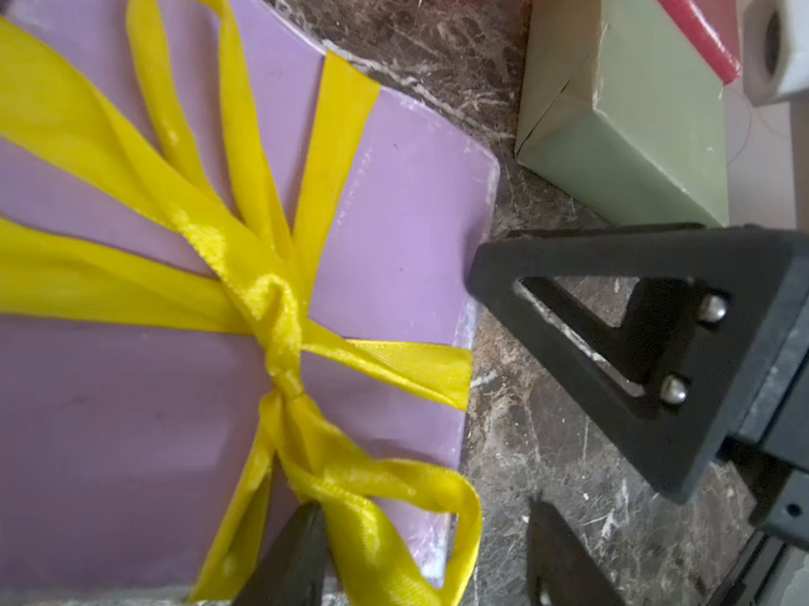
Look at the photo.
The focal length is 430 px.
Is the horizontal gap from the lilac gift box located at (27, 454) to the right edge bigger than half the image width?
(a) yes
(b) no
(a)
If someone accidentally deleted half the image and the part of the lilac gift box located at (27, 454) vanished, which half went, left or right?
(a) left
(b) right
(a)
